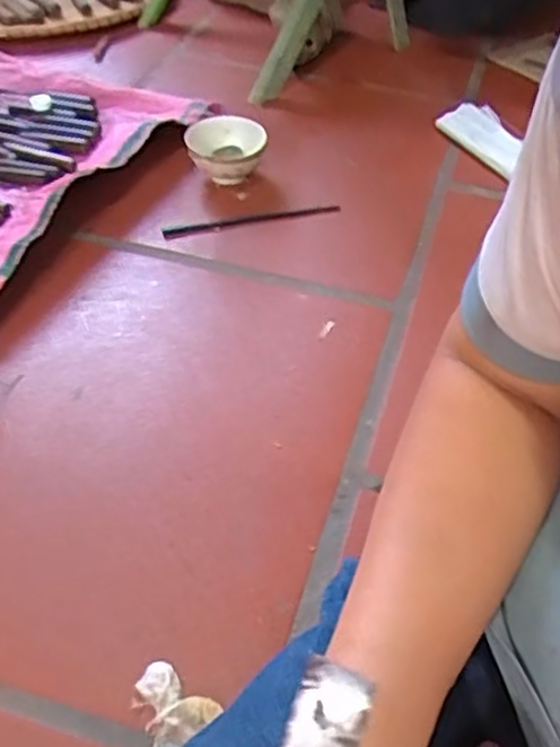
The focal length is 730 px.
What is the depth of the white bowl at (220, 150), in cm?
99.0
